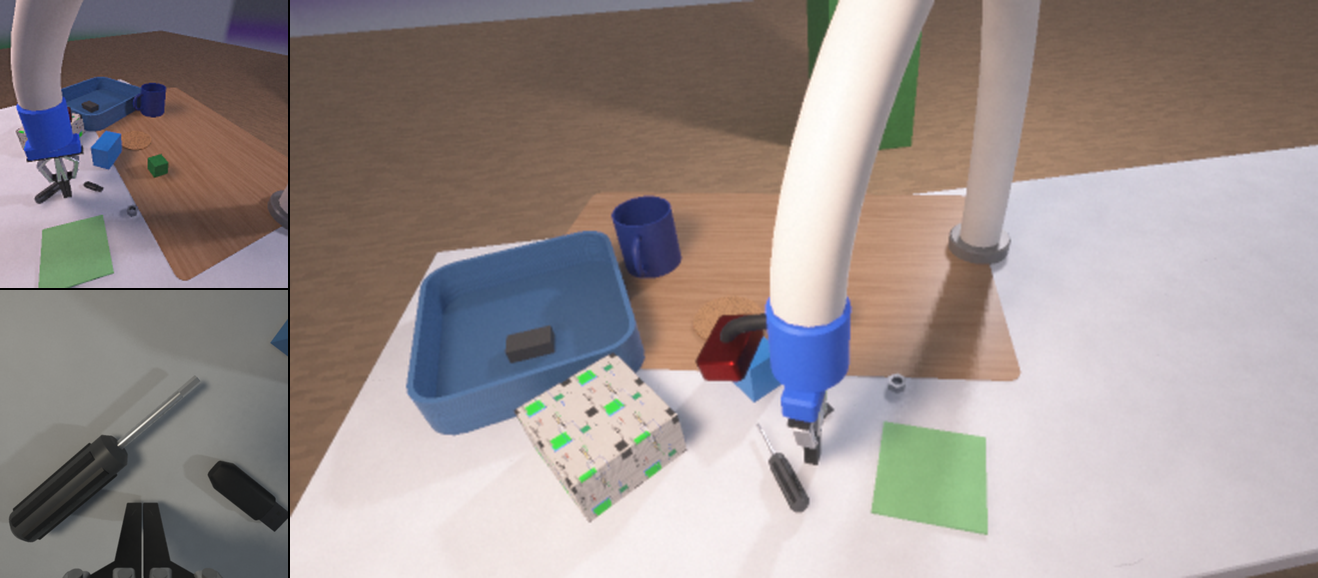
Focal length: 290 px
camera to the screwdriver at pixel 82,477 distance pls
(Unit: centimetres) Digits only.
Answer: 12.5
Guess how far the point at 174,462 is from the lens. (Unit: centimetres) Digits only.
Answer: 14.3
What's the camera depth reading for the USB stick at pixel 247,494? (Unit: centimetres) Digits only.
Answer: 13.6
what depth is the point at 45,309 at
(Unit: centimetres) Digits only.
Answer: 12.8
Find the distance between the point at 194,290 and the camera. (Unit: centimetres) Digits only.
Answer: 12.7
